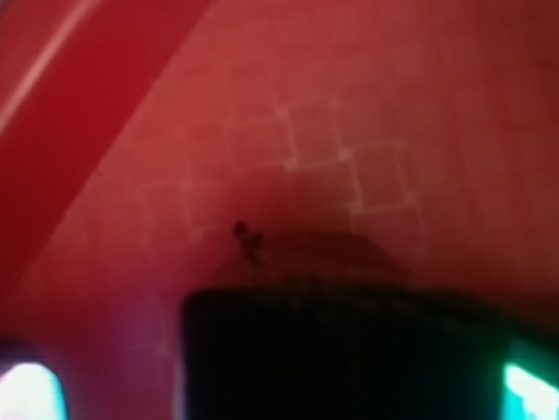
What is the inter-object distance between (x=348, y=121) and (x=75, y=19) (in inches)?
1.64

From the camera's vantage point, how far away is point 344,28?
0.076 m

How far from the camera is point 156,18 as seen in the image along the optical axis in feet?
0.229

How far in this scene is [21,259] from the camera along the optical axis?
2.86 inches

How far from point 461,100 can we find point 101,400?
7.2 cm

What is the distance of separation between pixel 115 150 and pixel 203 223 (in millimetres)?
18

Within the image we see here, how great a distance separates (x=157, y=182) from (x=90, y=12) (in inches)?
1.04

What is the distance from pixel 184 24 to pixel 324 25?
2.2 cm

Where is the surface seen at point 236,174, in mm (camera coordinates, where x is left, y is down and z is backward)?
(6, -6, -75)

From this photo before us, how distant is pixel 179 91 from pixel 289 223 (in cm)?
2.7

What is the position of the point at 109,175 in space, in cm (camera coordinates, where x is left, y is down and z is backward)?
(2.7, -0.5, -7.5)

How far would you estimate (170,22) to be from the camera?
0.236ft

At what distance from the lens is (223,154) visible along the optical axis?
0.075 meters

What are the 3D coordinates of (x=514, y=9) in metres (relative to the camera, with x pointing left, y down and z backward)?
(-0.037, -0.032, -0.076)

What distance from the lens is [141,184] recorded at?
0.245ft

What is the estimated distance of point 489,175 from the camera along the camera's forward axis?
2.94 inches

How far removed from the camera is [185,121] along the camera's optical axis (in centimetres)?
7.5

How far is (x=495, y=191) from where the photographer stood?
0.075 m
